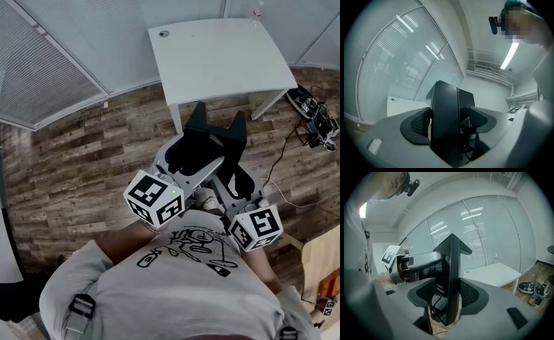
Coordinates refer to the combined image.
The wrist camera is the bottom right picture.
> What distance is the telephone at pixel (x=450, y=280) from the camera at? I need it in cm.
9.7 cm
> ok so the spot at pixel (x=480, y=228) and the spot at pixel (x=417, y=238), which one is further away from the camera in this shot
The spot at pixel (x=417, y=238)
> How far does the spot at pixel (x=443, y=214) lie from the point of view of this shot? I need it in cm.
103.6 cm
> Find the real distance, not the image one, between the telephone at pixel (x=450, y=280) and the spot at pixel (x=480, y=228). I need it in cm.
117.6 cm
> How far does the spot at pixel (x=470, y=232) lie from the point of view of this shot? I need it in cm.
94.5 cm
